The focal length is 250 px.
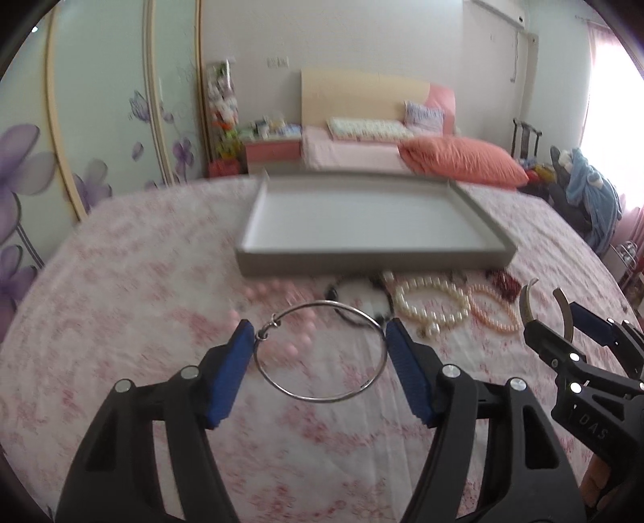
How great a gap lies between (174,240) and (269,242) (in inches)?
5.34

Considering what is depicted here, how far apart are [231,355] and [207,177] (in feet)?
7.64

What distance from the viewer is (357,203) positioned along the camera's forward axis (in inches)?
13.93

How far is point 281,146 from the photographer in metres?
1.77

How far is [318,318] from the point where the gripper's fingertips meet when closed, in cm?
7.8

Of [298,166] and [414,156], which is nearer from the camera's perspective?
[414,156]

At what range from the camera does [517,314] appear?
0.20 m

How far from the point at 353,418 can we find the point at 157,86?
1.71 meters

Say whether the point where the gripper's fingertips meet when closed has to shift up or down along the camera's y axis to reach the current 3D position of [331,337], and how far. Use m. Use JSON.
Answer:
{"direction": "down", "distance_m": 0.026}

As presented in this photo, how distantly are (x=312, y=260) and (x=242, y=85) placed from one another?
2.20m

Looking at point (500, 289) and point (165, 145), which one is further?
point (165, 145)

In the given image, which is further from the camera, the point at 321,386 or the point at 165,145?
the point at 165,145

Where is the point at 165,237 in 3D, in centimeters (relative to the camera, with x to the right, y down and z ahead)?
(-21.5, -3.5, 29.3)

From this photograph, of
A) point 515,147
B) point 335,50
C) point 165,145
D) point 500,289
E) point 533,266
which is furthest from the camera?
point 515,147

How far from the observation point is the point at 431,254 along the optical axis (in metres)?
0.23

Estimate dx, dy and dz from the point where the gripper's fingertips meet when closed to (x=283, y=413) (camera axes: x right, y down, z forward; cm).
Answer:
(-2.6, 6.9, 1.4)

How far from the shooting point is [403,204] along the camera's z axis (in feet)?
1.17

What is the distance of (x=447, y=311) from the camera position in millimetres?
212

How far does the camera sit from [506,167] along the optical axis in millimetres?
1022

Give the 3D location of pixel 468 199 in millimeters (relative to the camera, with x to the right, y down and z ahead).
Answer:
(236, -100, 336)

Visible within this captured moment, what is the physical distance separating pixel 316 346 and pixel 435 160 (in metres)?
1.17

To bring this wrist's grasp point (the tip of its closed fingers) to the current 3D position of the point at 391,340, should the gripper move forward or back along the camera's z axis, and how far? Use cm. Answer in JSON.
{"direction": "back", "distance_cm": 2.2}

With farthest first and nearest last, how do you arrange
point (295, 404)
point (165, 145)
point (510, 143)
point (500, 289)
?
point (510, 143) → point (165, 145) → point (500, 289) → point (295, 404)

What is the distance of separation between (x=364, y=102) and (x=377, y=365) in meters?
2.23

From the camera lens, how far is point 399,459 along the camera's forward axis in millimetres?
118

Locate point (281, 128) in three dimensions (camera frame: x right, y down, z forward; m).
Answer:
(-0.334, -1.117, 1.831)

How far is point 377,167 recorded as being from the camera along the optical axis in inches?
51.23
